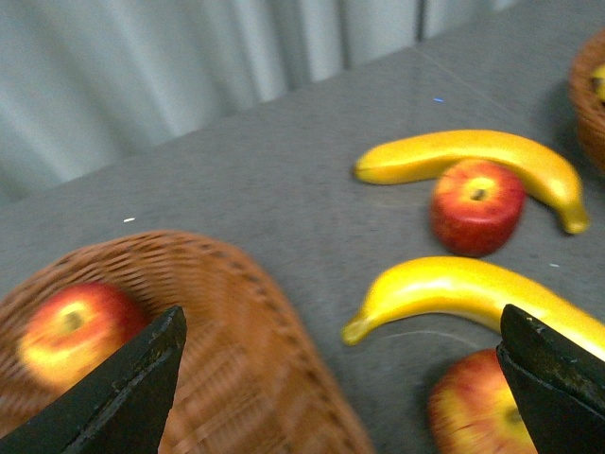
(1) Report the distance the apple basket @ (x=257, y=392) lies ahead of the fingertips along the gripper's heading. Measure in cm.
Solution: 8.6 centimeters
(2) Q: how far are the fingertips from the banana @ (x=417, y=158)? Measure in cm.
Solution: 27.2 centimeters
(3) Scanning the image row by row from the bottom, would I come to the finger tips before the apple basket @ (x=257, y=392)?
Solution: no
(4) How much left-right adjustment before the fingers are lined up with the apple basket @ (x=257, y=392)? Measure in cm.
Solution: 3.8 centimeters left
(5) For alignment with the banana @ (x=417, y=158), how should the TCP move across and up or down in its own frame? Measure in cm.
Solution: 9.6 centimeters right, 4.3 centimeters down
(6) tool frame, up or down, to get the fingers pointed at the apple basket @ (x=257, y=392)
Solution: down
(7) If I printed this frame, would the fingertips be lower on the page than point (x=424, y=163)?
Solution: yes
